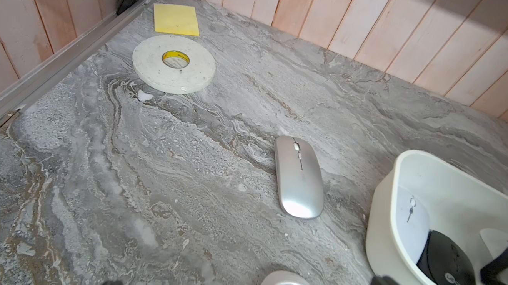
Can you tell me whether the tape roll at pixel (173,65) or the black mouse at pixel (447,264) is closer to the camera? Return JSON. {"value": "black mouse"}
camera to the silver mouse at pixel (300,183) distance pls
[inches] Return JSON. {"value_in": 11.6}
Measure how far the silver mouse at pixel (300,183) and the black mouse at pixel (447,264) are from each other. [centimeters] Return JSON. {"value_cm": 16.8}
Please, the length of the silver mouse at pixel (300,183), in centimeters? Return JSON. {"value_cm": 9.8}
